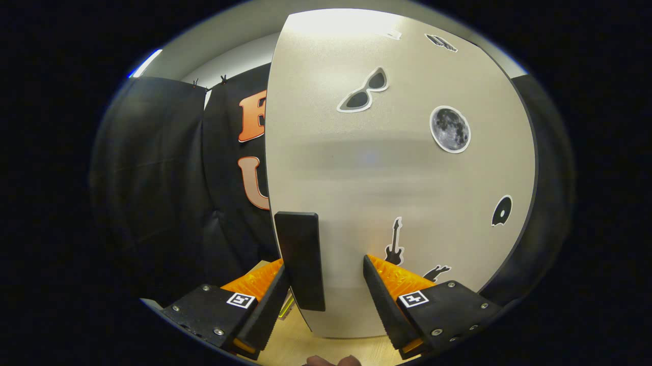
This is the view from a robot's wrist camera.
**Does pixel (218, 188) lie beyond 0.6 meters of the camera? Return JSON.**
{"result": true}

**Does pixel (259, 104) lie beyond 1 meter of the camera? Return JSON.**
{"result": false}

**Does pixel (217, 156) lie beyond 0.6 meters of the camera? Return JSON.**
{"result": true}

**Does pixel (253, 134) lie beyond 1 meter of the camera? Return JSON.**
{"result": false}

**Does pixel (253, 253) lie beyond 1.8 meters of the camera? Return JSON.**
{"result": false}

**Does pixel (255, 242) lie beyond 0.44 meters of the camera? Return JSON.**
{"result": true}

